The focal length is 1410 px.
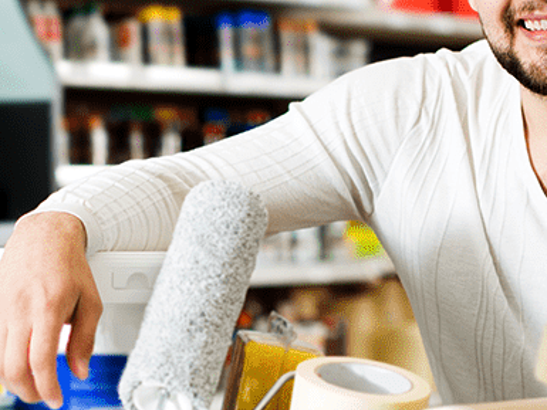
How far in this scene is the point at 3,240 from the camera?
10.0 feet

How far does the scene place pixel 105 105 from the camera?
3927 millimetres

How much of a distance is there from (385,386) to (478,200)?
0.47m

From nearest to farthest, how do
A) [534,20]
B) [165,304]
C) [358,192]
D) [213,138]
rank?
[165,304]
[534,20]
[358,192]
[213,138]

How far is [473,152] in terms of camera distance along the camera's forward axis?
174cm

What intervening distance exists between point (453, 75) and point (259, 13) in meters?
2.08

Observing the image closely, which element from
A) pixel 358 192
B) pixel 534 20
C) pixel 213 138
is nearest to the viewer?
pixel 534 20

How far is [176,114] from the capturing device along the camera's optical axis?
3887 millimetres

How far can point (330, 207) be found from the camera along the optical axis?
186 cm

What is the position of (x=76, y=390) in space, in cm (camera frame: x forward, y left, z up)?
(143, 20, -19)

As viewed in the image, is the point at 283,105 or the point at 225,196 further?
the point at 283,105

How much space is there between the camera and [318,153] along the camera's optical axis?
71.1 inches

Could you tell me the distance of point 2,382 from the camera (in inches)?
54.7

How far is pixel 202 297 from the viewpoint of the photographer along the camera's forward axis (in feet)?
4.20

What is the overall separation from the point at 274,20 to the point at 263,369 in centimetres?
279

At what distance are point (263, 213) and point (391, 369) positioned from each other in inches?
7.7

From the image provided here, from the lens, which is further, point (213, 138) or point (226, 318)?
point (213, 138)

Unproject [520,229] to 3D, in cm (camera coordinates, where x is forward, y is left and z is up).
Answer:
(167, -29, -3)

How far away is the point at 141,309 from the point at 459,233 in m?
0.45

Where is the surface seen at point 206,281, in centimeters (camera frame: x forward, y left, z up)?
(129, 6, -7)

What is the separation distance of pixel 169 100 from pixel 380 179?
236 centimetres

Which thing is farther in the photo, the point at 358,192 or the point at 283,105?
the point at 283,105

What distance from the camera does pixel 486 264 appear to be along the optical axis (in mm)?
1682
